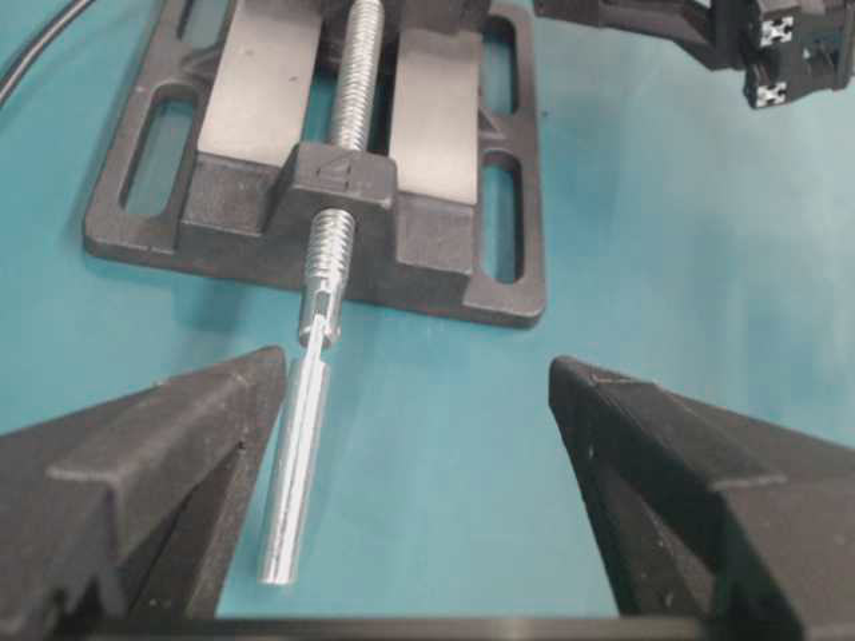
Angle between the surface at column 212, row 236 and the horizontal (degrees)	86
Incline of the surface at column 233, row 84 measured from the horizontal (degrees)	1
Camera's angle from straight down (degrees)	37
